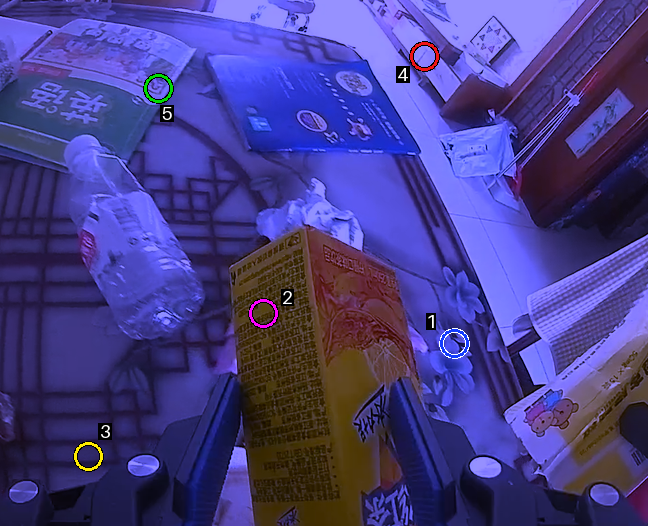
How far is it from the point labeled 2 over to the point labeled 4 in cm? Looks like 296.8 centimetres.
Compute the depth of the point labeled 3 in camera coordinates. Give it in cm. It's about 20.6 centimetres away.
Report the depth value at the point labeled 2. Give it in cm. Approximately 11.9 centimetres.
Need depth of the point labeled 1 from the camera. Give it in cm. That's 39.1 centimetres.
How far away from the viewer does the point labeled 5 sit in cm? The depth is 39.7 centimetres.
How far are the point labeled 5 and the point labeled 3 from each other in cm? About 36.4 centimetres, straight-line.
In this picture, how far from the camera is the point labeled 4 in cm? It's about 259.7 centimetres away.
